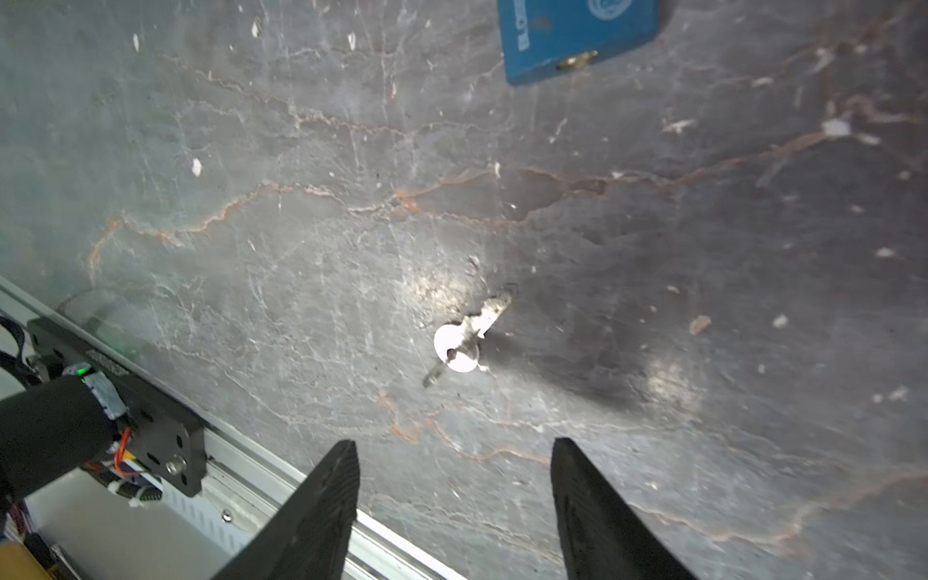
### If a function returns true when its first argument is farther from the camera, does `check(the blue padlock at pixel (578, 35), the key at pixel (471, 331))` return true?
no

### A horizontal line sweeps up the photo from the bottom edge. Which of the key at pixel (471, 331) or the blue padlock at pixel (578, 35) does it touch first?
the key

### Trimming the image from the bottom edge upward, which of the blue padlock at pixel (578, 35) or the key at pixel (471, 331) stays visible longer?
the blue padlock

